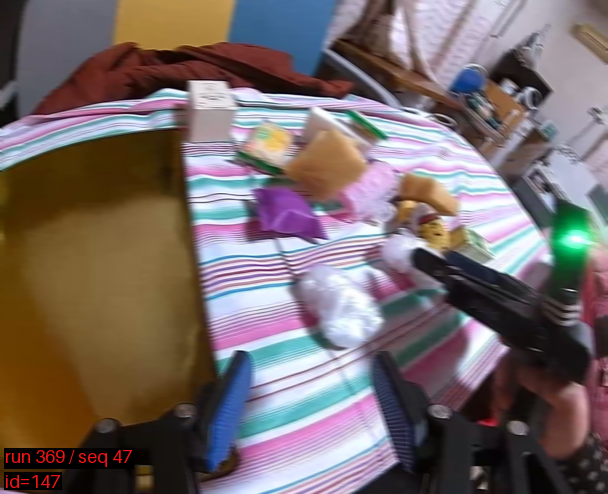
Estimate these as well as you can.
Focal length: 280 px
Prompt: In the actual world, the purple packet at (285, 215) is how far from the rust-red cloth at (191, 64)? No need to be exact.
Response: 45 cm

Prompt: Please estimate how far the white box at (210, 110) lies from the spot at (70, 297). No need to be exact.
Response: 24 cm

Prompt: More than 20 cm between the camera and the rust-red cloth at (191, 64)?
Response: yes

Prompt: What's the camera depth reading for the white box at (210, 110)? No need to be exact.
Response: 28 cm

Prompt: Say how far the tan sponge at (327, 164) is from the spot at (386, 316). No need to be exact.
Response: 15 cm

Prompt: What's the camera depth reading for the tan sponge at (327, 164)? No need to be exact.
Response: 26 cm

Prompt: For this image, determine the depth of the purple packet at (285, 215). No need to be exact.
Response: 24 cm

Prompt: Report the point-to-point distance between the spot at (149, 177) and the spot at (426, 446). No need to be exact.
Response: 30 cm

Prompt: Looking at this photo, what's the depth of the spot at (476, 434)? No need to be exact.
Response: 6 cm

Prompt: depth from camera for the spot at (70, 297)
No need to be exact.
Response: 16 cm

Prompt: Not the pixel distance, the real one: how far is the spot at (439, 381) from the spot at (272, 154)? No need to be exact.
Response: 29 cm

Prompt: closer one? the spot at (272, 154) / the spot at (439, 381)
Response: the spot at (439, 381)

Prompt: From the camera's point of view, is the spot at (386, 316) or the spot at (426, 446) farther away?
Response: the spot at (386, 316)

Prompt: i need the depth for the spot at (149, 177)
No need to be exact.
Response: 25 cm

